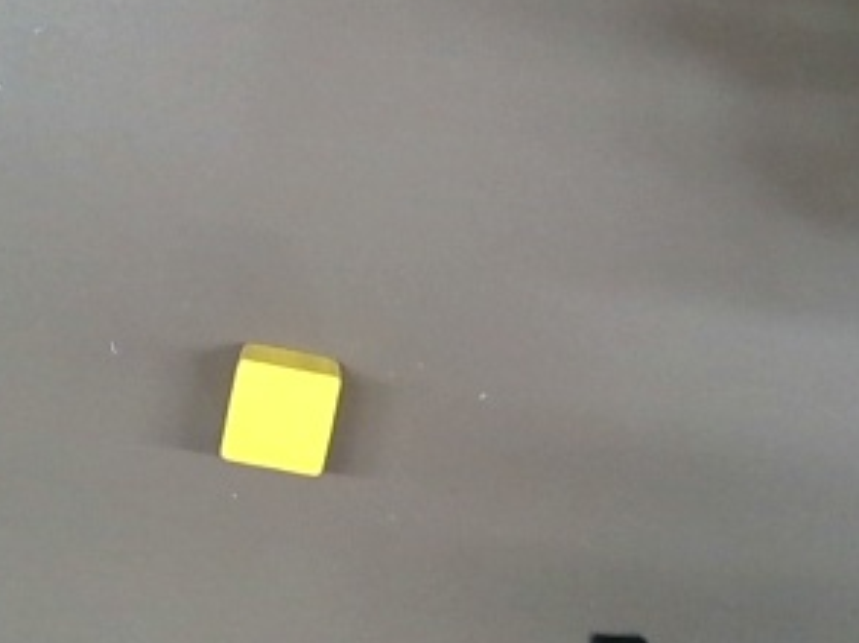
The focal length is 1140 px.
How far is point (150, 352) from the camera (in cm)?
58.1
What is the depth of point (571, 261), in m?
0.581
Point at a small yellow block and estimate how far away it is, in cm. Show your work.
Pixel: (284, 393)
Endpoints: (271, 466), (293, 351)
Span in the image = sqrt((293 - 271)^2 + (466 - 351)^2) = 117 px
True span ≈ 5.5 cm
Depth = focal length * true span / span in the image = 1140 * 5.5 / 117 = 53.6 cm
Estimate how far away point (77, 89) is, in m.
0.567
